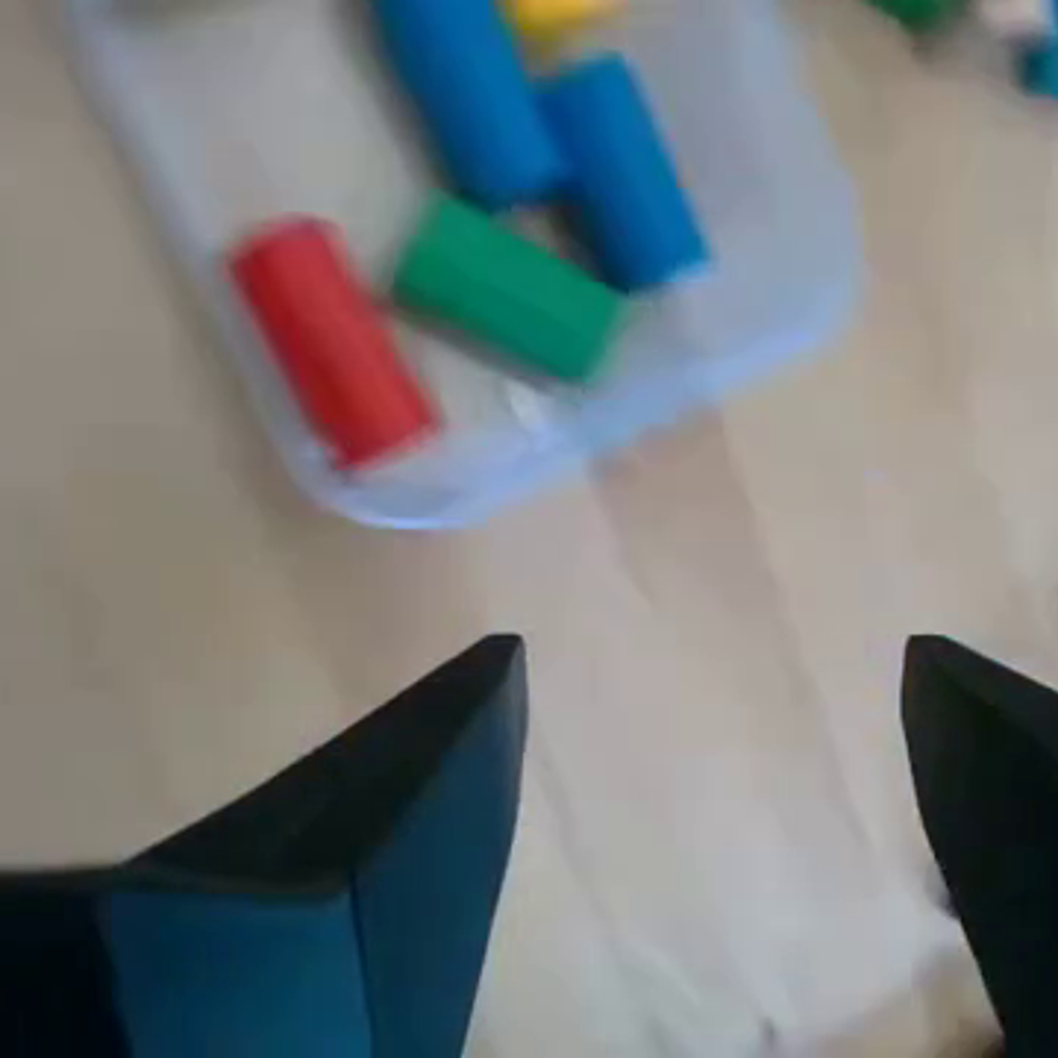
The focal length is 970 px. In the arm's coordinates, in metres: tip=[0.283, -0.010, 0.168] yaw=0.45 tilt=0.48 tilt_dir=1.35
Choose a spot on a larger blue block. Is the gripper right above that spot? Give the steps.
Larger blue block: pixel (521, 151)
Where the gripper would land: (477, 596)
Offset right in the picture: about 0.006 m
Offset up in the picture: about 0.118 m
Picture right, in the arm's axes = (cos(yaw), sin(yaw)) = (cos(0.45), sin(0.45)) = (0.900, 0.435)
Picture up, in the arm's axes = (-sin(yaw), cos(yaw)) = (-0.435, 0.900)
Move = offset right * picture right + offset up * picture up = 0.006 * (0.900, 0.435) + 0.118 * (-0.435, 0.900) = (-0.046, 0.109) m
Target = tip + move = (0.283, -0.010) + (-0.046, 0.109) = (0.237, 0.099) m
Distance to move = sqrt((-0.046)^2 + 0.109^2) = 0.118 m
Lined up (within 0.02 m)? 0.118 >= 0.02, so no
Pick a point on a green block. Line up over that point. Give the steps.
Green block: pixel (483, 280)
Where the gripper would land: (477, 596)
Offset right in the picture: about -0.004 m
Offset up in the picture: about 0.084 m
Picture right, in the arm's axes = (cos(yaw), sin(yaw)) = (cos(0.45), sin(0.45)) = (0.900, 0.435)
Picture up, in the arm's axes = (-sin(yaw), cos(yaw)) = (-0.435, 0.900)
Move = offset right * picture right + offset up * picture up = -0.004 * (0.900, 0.435) + 0.084 * (-0.435, 0.900) = (-0.040, 0.074) m
Target = tip + move = (0.283, -0.010) + (-0.040, 0.074) = (0.243, 0.064) m
Distance to move = sqrt((-0.040)^2 + 0.074^2) = 0.084 m
Lined up before the move (within 0.02 m)? 0.084 >= 0.02, so no
